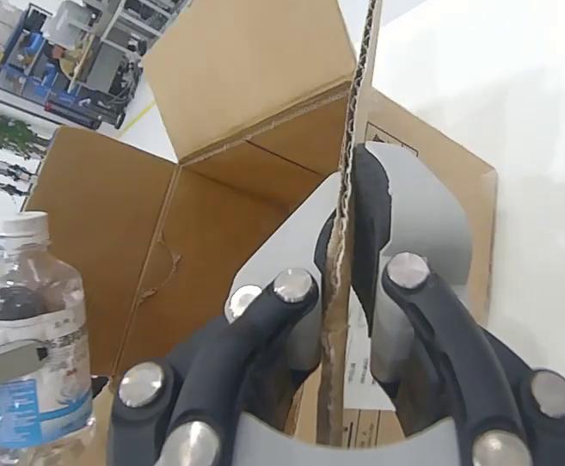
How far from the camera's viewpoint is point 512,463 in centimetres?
5.5

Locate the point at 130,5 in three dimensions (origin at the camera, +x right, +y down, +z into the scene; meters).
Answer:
(-1.781, -2.601, 4.706)

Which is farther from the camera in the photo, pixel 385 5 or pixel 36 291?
pixel 385 5

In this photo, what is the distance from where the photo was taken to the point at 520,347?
27.2 centimetres

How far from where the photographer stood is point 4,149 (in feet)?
19.766

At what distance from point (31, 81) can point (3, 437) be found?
6069 millimetres

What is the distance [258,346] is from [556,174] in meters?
0.283

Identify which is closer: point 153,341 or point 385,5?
point 153,341

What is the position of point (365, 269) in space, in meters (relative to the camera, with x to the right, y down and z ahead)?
(0.020, 0.009, 0.104)

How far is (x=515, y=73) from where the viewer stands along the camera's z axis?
1.027 ft

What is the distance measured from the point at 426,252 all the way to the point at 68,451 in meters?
0.329

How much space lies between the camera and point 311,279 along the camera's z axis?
0.090 metres

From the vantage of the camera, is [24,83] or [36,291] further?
[24,83]

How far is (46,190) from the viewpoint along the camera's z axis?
370 mm

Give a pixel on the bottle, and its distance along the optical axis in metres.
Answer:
(32, 332), 0.304 metres

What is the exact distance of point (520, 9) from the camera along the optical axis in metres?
0.318

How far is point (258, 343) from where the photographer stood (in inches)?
3.18

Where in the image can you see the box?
(106, 220)

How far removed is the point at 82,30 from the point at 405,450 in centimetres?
593.3
